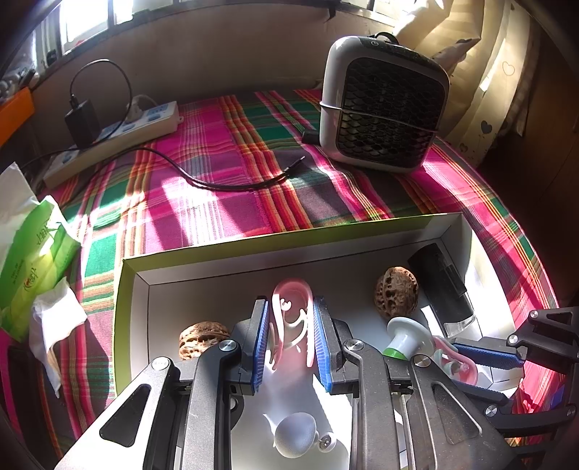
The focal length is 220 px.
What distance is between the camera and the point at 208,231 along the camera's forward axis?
156 mm

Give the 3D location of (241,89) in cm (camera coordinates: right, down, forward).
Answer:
(-9.2, -30.5, 35.0)

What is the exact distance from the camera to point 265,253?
128mm

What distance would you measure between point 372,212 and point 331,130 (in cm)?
8.2

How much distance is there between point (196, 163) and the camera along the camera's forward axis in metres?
0.204

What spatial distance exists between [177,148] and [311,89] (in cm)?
30.0

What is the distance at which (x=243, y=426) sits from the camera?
8.9cm

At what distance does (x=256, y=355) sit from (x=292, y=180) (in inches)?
5.99

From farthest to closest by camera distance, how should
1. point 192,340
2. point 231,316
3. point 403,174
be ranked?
point 403,174
point 231,316
point 192,340

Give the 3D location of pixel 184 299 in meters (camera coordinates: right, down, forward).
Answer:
(-0.065, 0.034, 0.126)

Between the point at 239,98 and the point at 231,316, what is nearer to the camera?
the point at 231,316

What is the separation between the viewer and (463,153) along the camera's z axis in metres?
0.584

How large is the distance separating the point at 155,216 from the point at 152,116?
0.607 feet

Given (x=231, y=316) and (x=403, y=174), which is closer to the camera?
(x=231, y=316)

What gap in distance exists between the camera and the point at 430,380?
0.175 feet

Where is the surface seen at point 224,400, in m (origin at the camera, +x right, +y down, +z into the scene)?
(-0.020, 0.048, 0.055)

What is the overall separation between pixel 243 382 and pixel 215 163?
0.651 feet

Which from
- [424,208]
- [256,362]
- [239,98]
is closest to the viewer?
[256,362]

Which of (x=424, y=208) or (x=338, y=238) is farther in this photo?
(x=424, y=208)

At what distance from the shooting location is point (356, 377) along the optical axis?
0.212 ft

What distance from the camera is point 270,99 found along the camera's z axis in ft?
1.029

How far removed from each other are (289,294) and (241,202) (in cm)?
9.2

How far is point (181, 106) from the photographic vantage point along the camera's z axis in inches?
11.94
